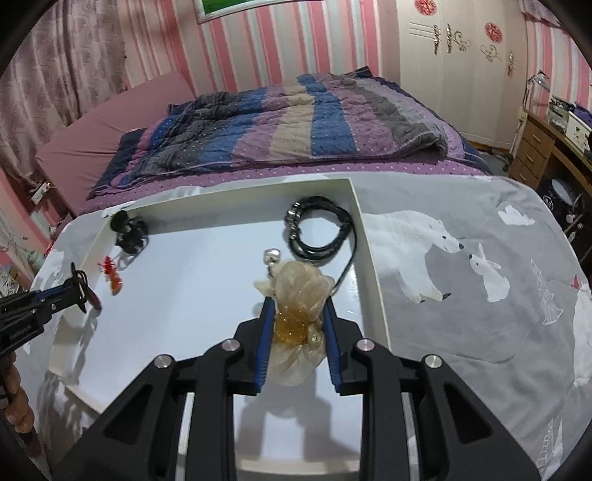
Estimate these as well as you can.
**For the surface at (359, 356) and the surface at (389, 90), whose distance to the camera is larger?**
The surface at (389, 90)

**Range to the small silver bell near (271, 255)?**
~209 mm

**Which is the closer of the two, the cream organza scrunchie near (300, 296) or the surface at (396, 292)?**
The cream organza scrunchie near (300, 296)

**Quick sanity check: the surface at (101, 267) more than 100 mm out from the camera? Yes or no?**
Yes

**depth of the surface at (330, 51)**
~1746 mm

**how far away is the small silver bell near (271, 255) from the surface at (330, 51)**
~2575 mm

